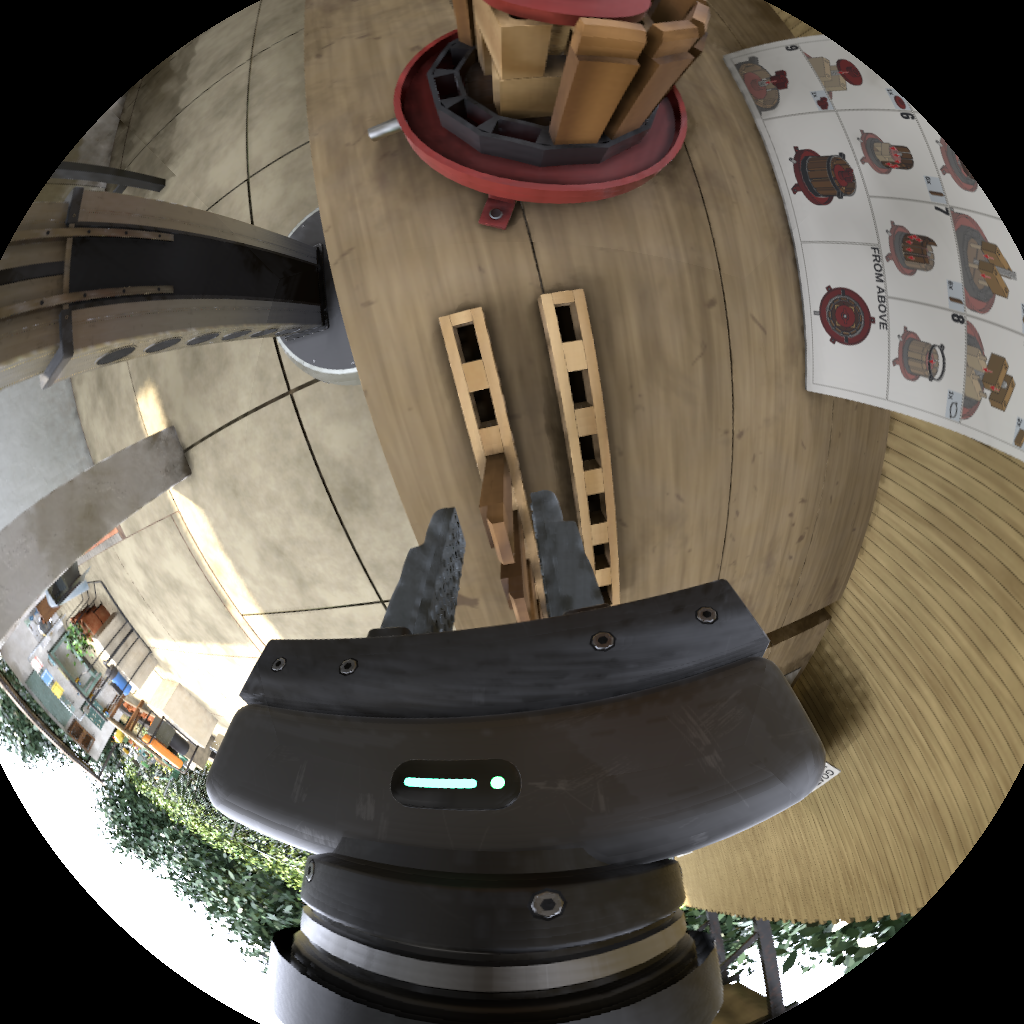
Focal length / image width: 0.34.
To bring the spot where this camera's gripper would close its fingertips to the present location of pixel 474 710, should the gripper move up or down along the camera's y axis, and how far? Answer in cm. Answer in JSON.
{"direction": "down", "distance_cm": 2.9}

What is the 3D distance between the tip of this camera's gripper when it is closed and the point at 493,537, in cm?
3.0

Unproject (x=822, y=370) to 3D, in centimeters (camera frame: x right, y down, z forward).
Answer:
(31.5, -14.4, 22.6)

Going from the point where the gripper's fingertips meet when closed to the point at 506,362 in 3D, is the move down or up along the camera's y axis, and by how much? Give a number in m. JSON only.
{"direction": "up", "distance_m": 0.122}

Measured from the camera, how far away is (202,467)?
1.07 metres

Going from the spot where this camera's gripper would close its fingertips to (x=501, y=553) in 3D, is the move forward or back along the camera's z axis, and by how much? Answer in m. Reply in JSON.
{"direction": "forward", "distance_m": 0.029}

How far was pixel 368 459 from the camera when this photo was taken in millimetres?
1095

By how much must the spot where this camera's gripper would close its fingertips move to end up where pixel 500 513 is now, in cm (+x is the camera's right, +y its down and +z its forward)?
(0.1, -0.2, 2.6)

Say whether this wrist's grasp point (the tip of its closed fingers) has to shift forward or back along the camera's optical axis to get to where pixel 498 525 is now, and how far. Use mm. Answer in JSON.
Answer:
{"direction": "forward", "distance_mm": 21}

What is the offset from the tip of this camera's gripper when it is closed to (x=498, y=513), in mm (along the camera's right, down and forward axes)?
(0, -2, 26)

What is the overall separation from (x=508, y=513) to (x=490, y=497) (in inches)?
0.60

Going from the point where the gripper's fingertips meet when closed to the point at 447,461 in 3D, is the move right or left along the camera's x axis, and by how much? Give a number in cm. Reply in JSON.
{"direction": "left", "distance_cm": 4.9}

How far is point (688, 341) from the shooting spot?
0.803 ft

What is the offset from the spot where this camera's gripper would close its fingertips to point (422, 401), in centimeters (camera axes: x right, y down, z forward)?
(-6.8, -9.5, 11.6)

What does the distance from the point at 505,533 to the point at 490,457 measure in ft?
0.34

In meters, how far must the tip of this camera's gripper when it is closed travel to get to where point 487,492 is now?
0.06

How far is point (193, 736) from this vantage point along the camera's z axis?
1.93 meters

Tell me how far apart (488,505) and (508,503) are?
3.1 cm

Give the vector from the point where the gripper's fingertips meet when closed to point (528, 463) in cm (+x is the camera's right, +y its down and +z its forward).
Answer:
(2.1, -4.5, 14.4)

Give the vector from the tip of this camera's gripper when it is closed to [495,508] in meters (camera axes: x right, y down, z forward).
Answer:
(-0.002, -0.005, 0.032)
